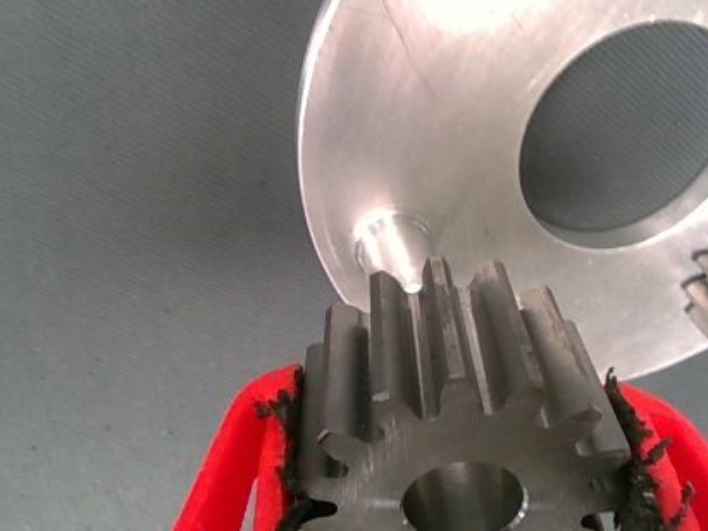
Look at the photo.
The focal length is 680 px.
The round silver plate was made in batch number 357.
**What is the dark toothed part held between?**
It is held between the two red gripper fingers.

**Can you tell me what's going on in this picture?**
A gripper with red fingers is holding a toothed metal part near a shiny round metal piece on a grey surface.

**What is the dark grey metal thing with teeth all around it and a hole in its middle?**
A gear

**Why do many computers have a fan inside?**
The fan moves air to keep the parts from getting too hot.

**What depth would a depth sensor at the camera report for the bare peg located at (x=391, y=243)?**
approx. 0.137 meters

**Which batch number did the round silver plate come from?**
Batch 357

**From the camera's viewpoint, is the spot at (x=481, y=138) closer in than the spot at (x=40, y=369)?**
yep

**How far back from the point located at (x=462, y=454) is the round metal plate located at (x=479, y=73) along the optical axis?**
approx. 0.046 meters

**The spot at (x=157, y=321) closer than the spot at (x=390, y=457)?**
nope

